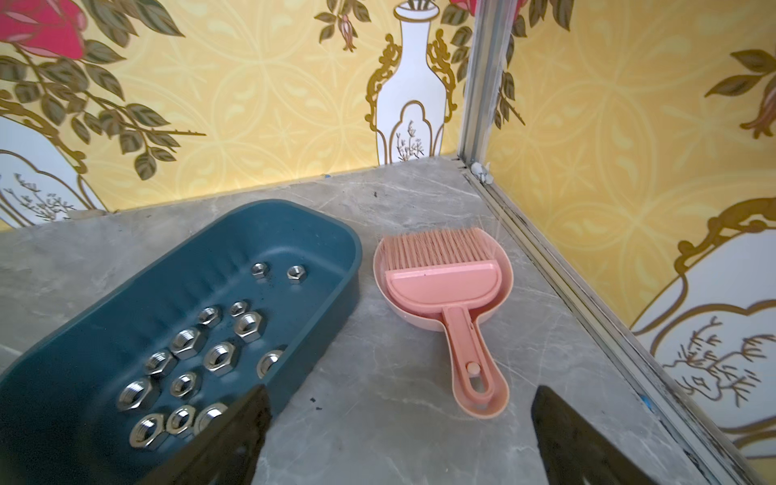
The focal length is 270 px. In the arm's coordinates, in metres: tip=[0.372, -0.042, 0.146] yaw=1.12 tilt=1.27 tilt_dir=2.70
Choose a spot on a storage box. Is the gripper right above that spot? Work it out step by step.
Storage box: at (269, 235)
Where the gripper would land: (397, 476)
Gap right in the image ≈ -0.153 m
Gap up in the image ≈ 0.207 m
Image right, in the arm's axes = (cos(yaw), sin(yaw)) = (cos(1.12), sin(1.12)) = (0.436, 0.900)
Image up, in the arm's axes = (-sin(yaw), cos(yaw)) = (-0.900, 0.436)
Move = gap right · image right + gap up · image up = -0.153 · (0.436, 0.900) + 0.207 · (-0.900, 0.436) = (-0.253, -0.047) m
Target = tip + move = (0.372, -0.042) + (-0.253, -0.047) = (0.119, -0.089) m
Distance to move = √((-0.253)² + (-0.047)²) = 0.257 m
Lined up (within 0.02 m)? 0.257 ≥ 0.02, so no
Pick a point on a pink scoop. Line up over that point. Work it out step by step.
Pink scoop: at (441, 294)
Where the gripper would land: (397, 476)
Gap right in the image ≈ 0.044 m
Gap up in the image ≈ 0.134 m
Image right, in the arm's axes = (cos(yaw), sin(yaw)) = (cos(1.12), sin(1.12)) = (0.436, 0.900)
Image up, in the arm's axes = (-sin(yaw), cos(yaw)) = (-0.900, 0.436)
Move = gap right · image right + gap up · image up = 0.044 · (0.436, 0.900) + 0.134 · (-0.900, 0.436) = (-0.101, 0.098) m
Target = tip + move = (0.372, -0.042) + (-0.101, 0.098) = (0.271, 0.056) m
Distance to move = √((-0.101)² + 0.098²) = 0.141 m
Already lined up (within 0.02 m)? 0.141 ≥ 0.02, so no
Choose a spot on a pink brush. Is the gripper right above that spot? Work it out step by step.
Pink brush: at (437, 251)
Where the gripper would land: (397, 476)
Gap right in the image ≈ 0.047 m
Gap up in the image ≈ 0.194 m
Image right, in the arm's axes = (cos(yaw), sin(yaw)) = (cos(1.12), sin(1.12)) = (0.436, 0.900)
Image up, in the arm's axes = (-sin(yaw), cos(yaw)) = (-0.900, 0.436)
Move = gap right · image right + gap up · image up = 0.047 · (0.436, 0.900) + 0.194 · (-0.900, 0.436) = (-0.154, 0.127) m
Target = tip + move = (0.372, -0.042) + (-0.154, 0.127) = (0.218, 0.085) m
Distance to move = √((-0.154)² + 0.127²) = 0.200 m
Lined up (within 0.02 m)? 0.200 ≥ 0.02, so no
